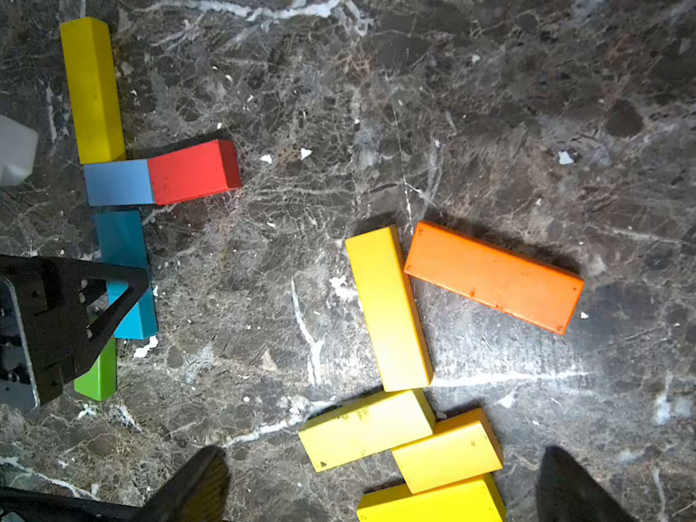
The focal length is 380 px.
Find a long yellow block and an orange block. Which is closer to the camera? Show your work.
Long yellow block: at (387, 305), depth ≈ 22.0 cm
Orange block: at (494, 276), depth ≈ 20.0 cm
Depths: 20.0 < 22.0
Closer to the camera: orange block
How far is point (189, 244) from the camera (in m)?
0.274
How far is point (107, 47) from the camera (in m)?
0.265
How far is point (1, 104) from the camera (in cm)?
30.9
